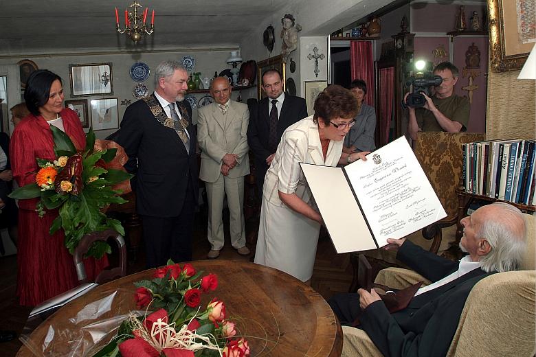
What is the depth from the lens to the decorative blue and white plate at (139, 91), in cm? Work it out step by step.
Edge pixels: (132, 91), (148, 91)
True size parallel to the image plane ≈ 25.4 cm
Size in pixels = 148 - 132 = 16 px
Focal length ≈ 430 px
Distance from the camera = focal length · true size / size in pixels = 430 · 25.4 / 16 = 682.6 cm
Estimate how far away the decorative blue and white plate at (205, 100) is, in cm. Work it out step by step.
Edge pixels: (197, 105), (212, 99)
True size parallel to the image plane ≈ 26.2 cm
Size in pixels = √((212 - 197)² + (105 - 99)²) = 16 px
Distance from the camera = focal length · true size / size in pixels = 430 · 26.2 / 16 = 704.1 cm
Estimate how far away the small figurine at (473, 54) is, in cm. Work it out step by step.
Edge pixels: (472, 42), (472, 68)
True size parallel to the image plane ≈ 39.0 cm
Size in pixels = 68 - 42 = 26 px
Distance from the camera = focal length · true size / size in pixels = 430 · 39.0 / 26 = 645.0 cm
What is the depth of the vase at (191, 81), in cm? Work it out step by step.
Edge pixels: (190, 74), (191, 90)
True size parallel to the image plane ≈ 23.8 cm
Size in pixels = √((191 - 190)² + (90 - 74)²) = 16 px
Distance from the camera = focal length · true size / size in pixels = 430 · 23.8 / 16 = 639.6 cm
